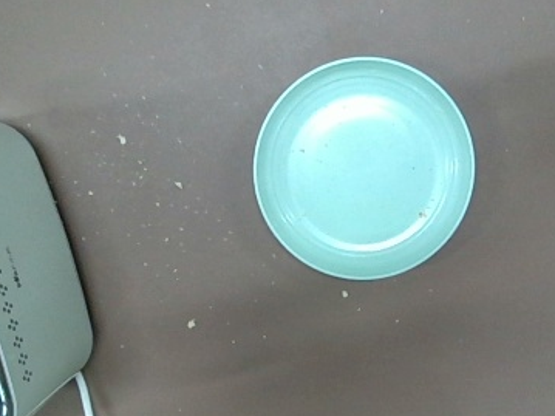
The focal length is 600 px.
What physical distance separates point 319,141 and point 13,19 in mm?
294

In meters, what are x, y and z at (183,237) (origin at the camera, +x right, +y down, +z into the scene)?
(-0.088, 0.028, 0.575)

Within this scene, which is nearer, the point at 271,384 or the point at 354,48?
the point at 354,48

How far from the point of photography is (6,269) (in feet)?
1.467

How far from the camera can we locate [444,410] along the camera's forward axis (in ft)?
1.902

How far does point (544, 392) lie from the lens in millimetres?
572

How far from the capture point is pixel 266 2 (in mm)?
548

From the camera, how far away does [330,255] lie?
55.8cm

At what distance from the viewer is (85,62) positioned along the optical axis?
0.562 metres

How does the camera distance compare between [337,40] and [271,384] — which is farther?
[271,384]

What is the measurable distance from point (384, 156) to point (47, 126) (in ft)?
1.020

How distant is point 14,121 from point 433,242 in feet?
1.316

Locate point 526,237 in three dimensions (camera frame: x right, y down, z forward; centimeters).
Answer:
(23.9, 2.8, 55.7)

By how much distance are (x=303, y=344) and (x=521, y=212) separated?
0.245 metres

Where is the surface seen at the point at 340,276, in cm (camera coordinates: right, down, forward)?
(5.9, 6.3, 55.4)

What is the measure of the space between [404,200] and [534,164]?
127 millimetres

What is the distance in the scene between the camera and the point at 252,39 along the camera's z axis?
1.811ft

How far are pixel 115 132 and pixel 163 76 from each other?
0.222 feet

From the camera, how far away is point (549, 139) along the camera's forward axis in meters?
0.546

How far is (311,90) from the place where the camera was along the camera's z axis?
540 mm
